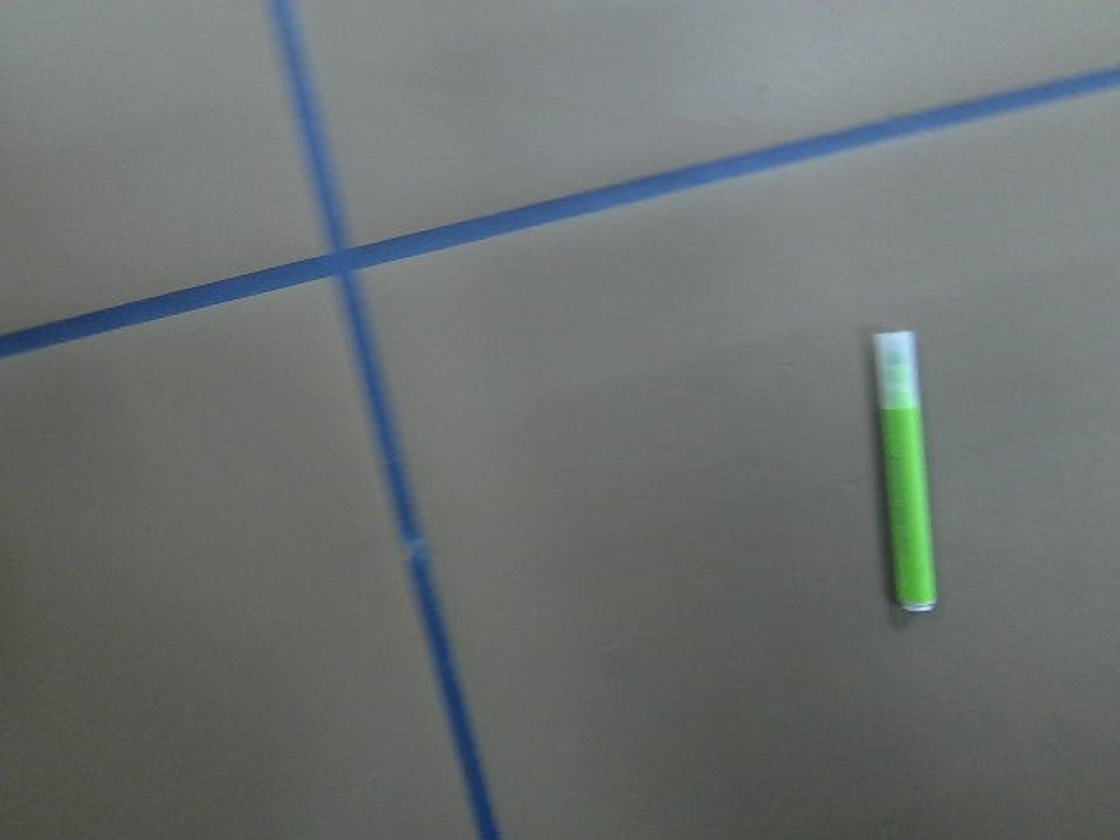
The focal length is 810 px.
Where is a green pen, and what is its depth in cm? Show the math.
Position in the image: (896, 349)
Edges: (894, 333), (917, 610)
Apparent span = √((917 - 894)² + (610 - 333)²) = 278 px
Real span ≈ 11.9 cm
Depth = focal length × real span / apparent span = 810 × 11.9 / 278 = 34.7 cm
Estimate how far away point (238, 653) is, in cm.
32.4
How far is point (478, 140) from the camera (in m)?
0.304
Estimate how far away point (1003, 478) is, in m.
0.342
